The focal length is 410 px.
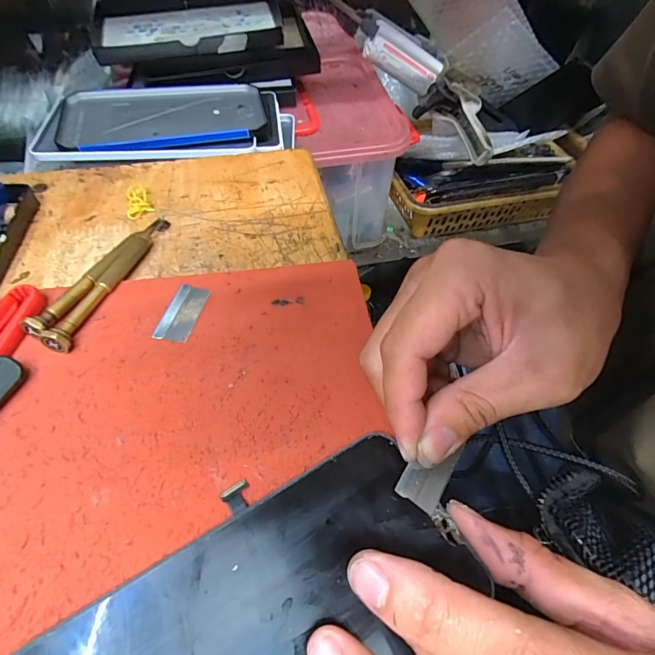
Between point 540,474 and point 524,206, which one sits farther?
point 524,206

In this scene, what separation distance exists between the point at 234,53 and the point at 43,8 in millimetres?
407

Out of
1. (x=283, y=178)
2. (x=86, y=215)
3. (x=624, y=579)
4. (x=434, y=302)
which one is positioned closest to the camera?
(x=434, y=302)

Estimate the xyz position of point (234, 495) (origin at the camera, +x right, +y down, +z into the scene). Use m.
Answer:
(-0.038, 0.070, 0.168)

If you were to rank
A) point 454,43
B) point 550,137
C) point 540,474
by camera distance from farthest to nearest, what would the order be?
point 550,137 → point 454,43 → point 540,474

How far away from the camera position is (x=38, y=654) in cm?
13.1

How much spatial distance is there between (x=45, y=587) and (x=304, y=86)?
495 mm

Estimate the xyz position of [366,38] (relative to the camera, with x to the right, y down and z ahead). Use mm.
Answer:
(46, -341, 478)

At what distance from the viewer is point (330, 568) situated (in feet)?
0.495

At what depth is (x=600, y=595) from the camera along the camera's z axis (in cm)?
14.0

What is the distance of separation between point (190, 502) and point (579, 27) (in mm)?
681

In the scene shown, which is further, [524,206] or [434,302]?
[524,206]

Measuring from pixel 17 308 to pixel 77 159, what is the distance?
178 millimetres

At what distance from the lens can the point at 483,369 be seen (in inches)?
6.78

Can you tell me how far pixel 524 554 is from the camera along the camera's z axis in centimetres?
14.7

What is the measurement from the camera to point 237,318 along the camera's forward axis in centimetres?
22.4

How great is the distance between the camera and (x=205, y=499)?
167mm

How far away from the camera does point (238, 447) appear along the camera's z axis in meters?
0.181

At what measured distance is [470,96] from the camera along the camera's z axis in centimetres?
49.9

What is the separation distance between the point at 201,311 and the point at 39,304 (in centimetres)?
8.5

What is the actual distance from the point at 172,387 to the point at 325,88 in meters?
0.418

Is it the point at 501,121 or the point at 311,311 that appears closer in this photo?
the point at 311,311

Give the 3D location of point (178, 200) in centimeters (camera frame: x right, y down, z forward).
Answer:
(-10.9, -9.3, 29.7)
